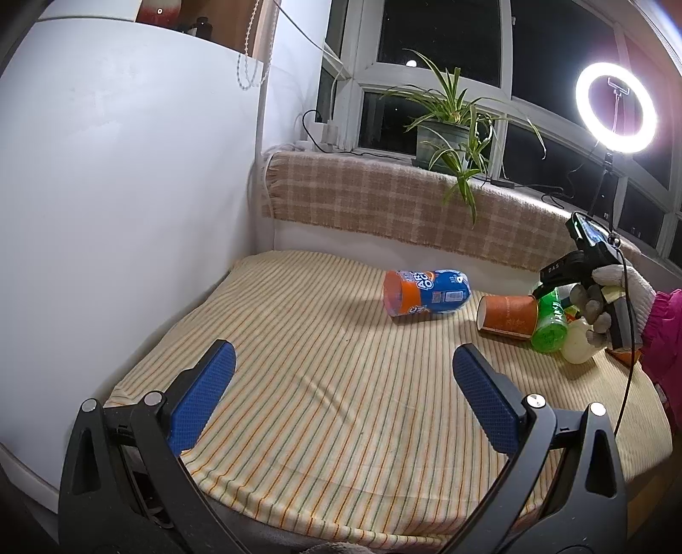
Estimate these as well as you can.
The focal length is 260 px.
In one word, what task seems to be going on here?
Grasping
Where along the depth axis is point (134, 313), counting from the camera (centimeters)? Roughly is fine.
Around 27 centimetres.
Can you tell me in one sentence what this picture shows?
A black gripper with blue pads reaches over a surface covered in striped cloth, where several colorful containers lie near a gloved hand holding another device, with a potted plant and a ring light by the window behind.
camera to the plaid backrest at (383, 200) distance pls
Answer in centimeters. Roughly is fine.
The plaid backrest at (383, 200) sits about 47 centimetres away.
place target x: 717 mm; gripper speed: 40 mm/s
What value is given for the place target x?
717 mm
